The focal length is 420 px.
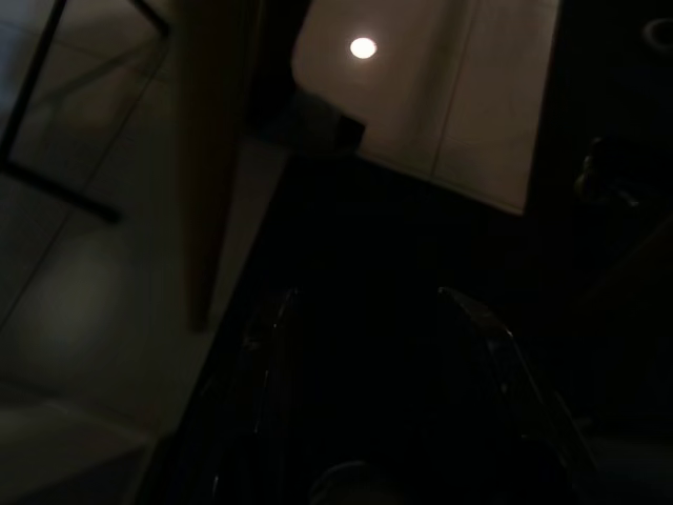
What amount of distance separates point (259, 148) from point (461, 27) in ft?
2.015

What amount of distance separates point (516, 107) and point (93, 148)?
0.924 m

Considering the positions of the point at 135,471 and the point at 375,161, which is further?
the point at 375,161

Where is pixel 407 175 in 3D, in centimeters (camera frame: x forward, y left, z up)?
(88.3, -14.0, 16.1)

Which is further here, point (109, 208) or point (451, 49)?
point (451, 49)

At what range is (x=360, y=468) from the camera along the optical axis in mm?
673

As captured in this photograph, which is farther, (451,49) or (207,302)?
(451,49)

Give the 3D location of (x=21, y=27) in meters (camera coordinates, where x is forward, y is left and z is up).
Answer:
(0.884, 0.677, 0.474)

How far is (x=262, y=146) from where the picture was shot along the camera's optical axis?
2.832ft

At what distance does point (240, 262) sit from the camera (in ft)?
2.544

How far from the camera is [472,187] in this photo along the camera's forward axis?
892 millimetres

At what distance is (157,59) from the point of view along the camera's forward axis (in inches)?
35.33

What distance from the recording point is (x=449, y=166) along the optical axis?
35.55 inches

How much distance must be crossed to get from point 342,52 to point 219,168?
78.6 cm

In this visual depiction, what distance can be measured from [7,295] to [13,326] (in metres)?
0.058

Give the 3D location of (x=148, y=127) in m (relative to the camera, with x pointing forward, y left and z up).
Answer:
(0.846, 0.389, 0.251)

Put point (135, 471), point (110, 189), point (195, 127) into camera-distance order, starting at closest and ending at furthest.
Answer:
point (195, 127) < point (135, 471) < point (110, 189)

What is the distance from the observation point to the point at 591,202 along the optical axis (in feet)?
2.957

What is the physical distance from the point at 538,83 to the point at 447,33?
25.5cm

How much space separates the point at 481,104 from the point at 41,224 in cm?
94.5

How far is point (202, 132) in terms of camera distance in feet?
0.872

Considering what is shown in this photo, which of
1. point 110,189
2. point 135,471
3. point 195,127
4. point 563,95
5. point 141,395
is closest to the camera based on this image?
point 195,127

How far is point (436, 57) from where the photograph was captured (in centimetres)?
100.5
